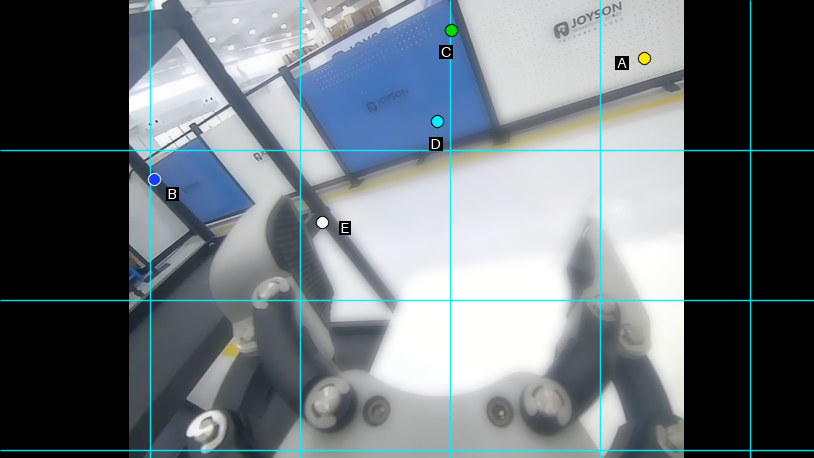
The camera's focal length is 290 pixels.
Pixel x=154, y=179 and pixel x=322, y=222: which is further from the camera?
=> Pixel x=154, y=179.
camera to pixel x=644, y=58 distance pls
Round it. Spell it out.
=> One hundred fifty-eight centimetres.
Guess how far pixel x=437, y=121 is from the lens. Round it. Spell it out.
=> Two hundred thirty-two centimetres.
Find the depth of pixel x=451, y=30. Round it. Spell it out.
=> One hundred eighty-four centimetres.
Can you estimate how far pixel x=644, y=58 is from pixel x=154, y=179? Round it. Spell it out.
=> Two hundred forty-five centimetres.
